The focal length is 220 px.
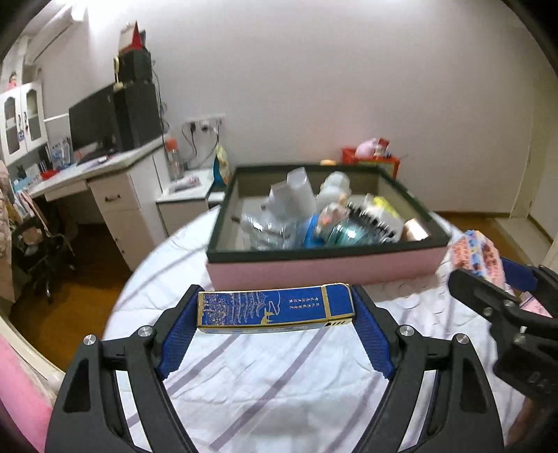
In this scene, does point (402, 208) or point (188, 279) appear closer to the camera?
point (188, 279)

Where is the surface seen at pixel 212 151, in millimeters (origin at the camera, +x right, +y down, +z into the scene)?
(-384, -490, 1251)

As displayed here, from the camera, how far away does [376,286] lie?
0.22 m

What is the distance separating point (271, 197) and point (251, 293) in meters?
0.16

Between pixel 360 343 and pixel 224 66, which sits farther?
pixel 224 66

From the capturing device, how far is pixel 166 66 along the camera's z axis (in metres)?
0.91

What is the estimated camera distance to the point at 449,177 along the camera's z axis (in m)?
1.36

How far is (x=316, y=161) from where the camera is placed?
132.7cm

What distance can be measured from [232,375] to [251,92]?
1308 millimetres

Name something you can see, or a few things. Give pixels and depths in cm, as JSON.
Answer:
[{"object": "tray", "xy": [324, 270], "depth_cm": 20.2}, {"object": "white bedspread", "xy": [265, 394], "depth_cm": 13.2}, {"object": "white desk", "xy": [105, 181], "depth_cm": 77.7}, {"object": "flat blue box", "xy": [276, 308], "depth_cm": 9.7}]

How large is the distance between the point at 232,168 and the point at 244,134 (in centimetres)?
23.7

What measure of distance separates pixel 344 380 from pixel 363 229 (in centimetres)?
16.2

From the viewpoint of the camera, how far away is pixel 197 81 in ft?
3.28

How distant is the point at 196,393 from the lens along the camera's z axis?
0.420 ft

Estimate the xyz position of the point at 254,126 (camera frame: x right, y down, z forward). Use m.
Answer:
(-0.121, -0.622, 1.193)

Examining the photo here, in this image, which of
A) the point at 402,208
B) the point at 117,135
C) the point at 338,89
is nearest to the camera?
the point at 402,208

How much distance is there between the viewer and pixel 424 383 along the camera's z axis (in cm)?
11.5

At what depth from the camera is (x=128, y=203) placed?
86.5 cm
